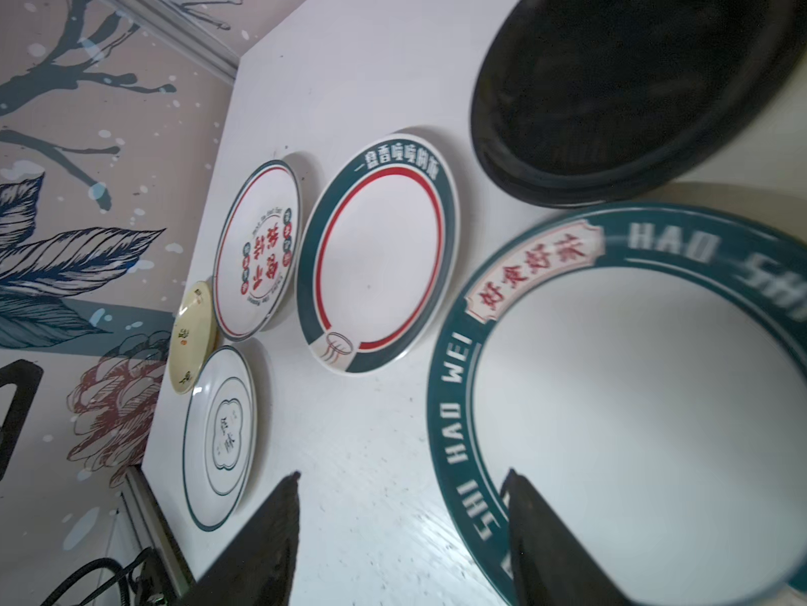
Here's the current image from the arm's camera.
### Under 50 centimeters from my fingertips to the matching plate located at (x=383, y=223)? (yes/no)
Yes.

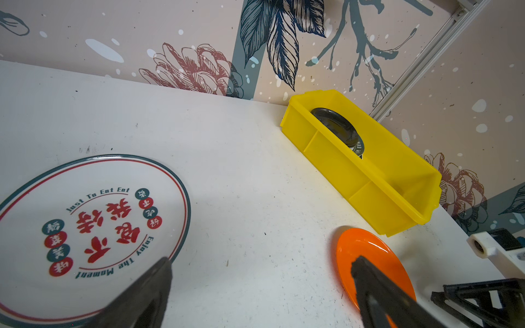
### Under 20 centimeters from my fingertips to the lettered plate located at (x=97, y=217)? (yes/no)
No.

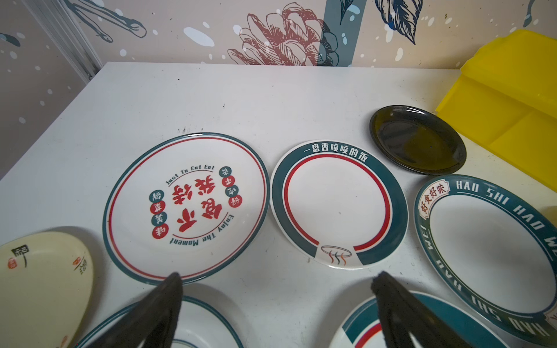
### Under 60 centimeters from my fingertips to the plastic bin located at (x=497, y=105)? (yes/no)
Yes.

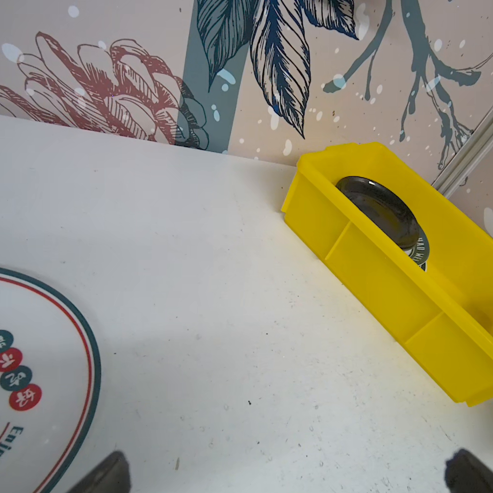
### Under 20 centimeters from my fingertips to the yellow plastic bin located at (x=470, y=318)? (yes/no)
No.

